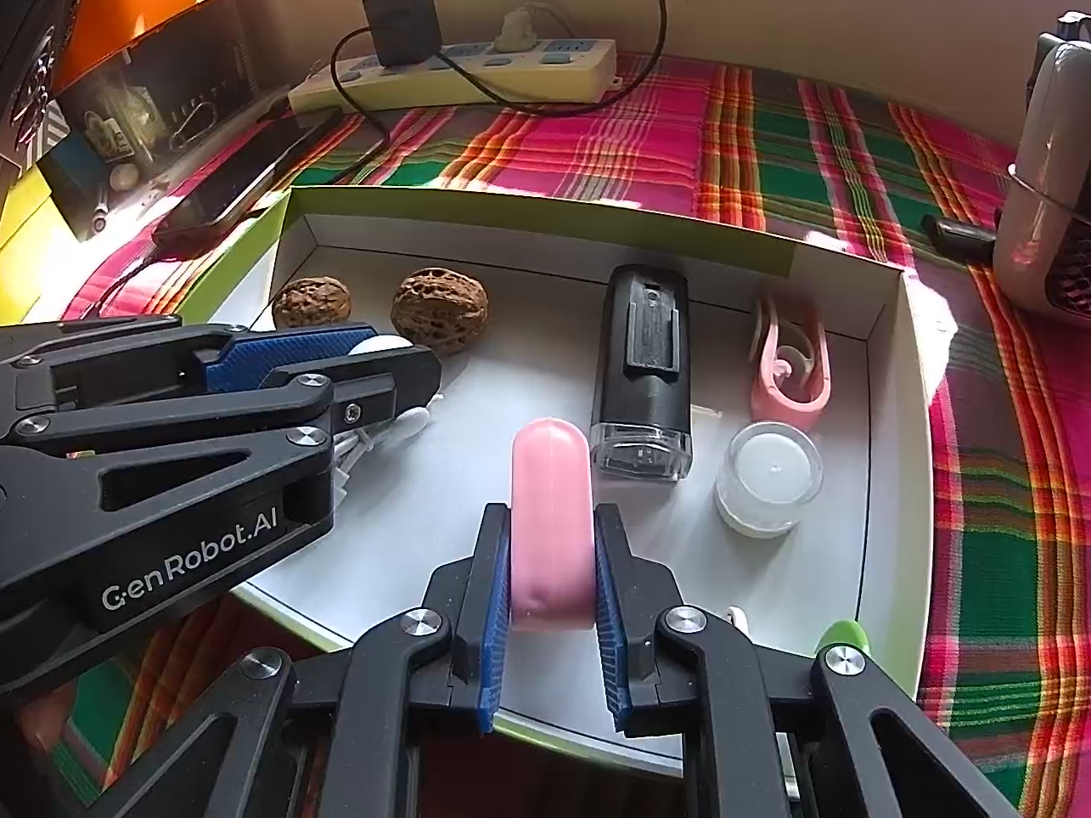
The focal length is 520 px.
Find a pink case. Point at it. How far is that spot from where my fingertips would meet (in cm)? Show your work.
Where the fingertips would meet: at (549, 533), depth ≈ 12.9 cm
Pink case: at (550, 458), depth ≈ 11.5 cm
Ahead = object depth - fingertip depth = 11.5 - 12.9 = -1.4 cm
Right of the fingertips ≈ 0.0 cm
Down from the fingertips ≈ -2.1 cm
Distance = √(ahead² + right² + down²) = √((-1.4)² + 0.0² + (-2.1)²) = 2.5 cm
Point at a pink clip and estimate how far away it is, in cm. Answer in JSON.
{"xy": [791, 389], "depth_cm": 13.7}
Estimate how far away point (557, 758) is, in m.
0.101
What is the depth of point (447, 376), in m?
0.170
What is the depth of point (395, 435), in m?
0.156
